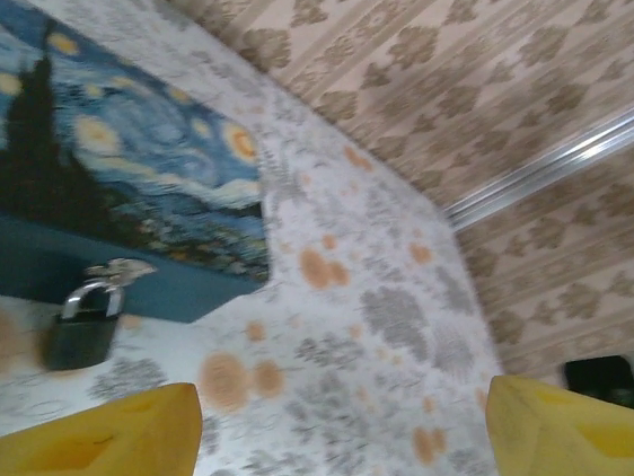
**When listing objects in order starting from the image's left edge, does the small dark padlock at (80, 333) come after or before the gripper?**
before

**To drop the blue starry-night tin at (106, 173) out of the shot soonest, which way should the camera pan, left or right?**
right

